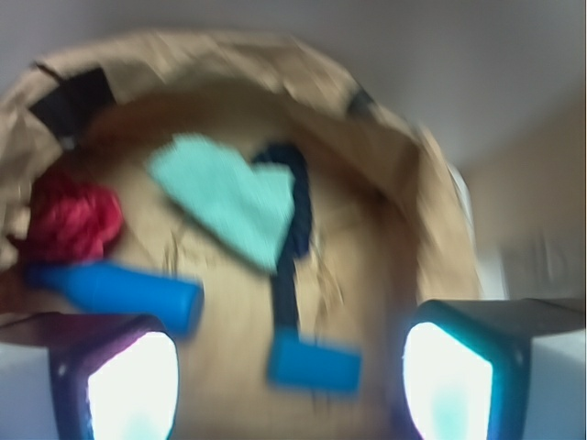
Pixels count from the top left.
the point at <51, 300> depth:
19.1 cm.
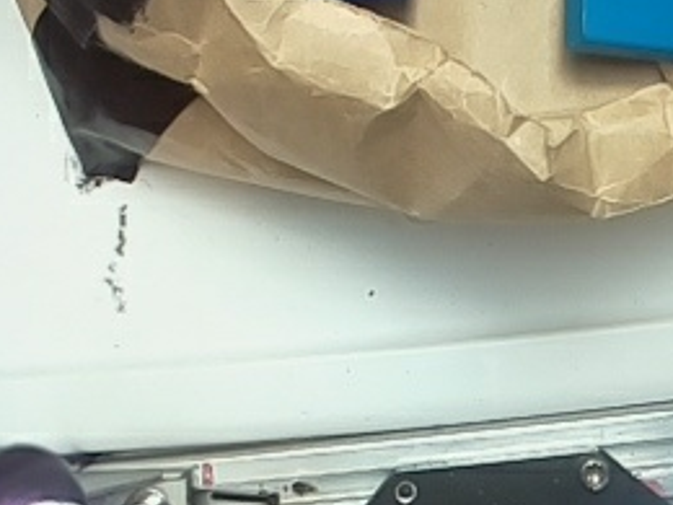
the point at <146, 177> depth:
30.5 cm.
